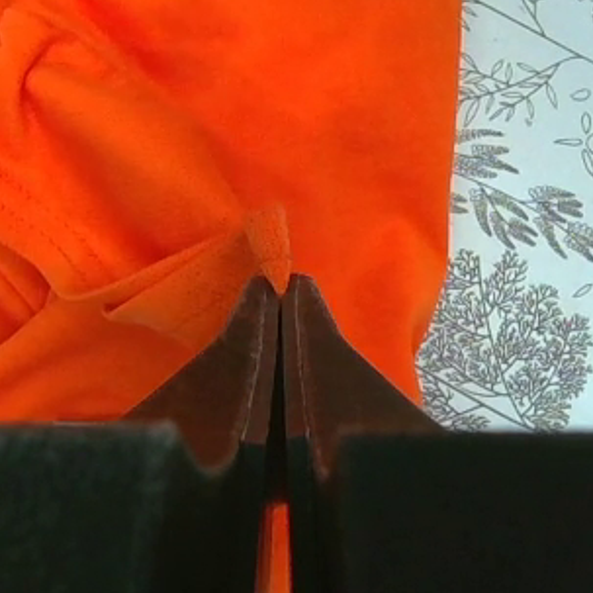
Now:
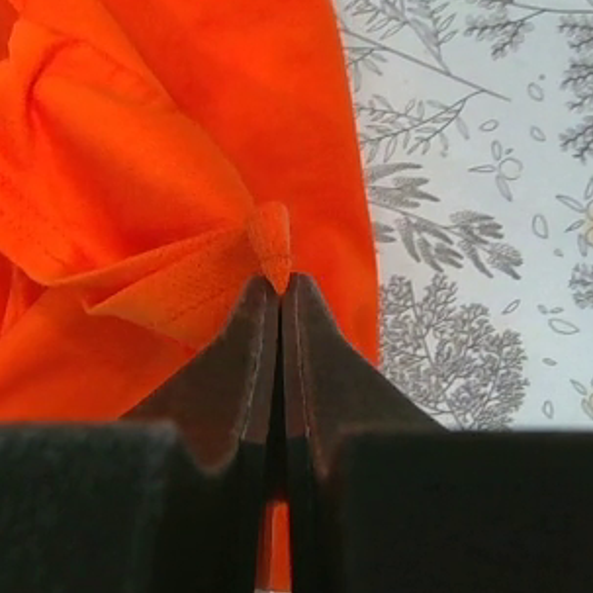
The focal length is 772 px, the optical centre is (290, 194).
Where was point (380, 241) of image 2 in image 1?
[453, 212]
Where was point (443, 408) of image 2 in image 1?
[499, 389]
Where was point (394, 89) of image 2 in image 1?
[482, 47]
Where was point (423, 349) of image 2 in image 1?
[485, 328]
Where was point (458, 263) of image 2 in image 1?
[532, 240]
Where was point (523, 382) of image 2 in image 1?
[586, 369]
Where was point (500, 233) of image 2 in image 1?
[579, 212]
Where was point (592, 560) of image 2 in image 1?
on the gripper
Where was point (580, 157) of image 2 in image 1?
out of view
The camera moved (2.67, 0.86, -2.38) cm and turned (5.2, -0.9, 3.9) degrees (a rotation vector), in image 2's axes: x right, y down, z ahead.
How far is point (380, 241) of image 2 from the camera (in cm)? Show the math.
Match in image 1: (453, 212)
Lens distortion: small
With the camera's turn undone = (453, 212) rotated by (-5.2, 0.9, -3.9) degrees = (470, 271)
Shift in x = 470 − 380 = 90 px
Pixels from centre = 470 − 290 = 180 px
Depth = (focal length × move right − pixels from centre × move ahead) / shift = (772 × 2.67 − 180 × (-2.38)) / 90 = (2061.24 − (-428.4)) / 90 = 2489.64 / 90 = 27.7 cm
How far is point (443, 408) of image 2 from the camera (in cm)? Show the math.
Match in image 1: (499, 389)
Lens distortion: small
With the camera's turn undone = (499, 389) rotated by (-5.2, 0.9, -3.9) degrees = (534, 451)
Shift in x = 534 − 443 = 91 px
Pixels from centre = 534 − 290 = 244 px
Depth = (focal length × move right − pixels from centre × move ahead) / shift = (772 × 2.67 − 244 × (-2.38)) / 91 = (2061.24 − (-580.72)) / 91 = 2641.96 / 91 = 29.0 cm
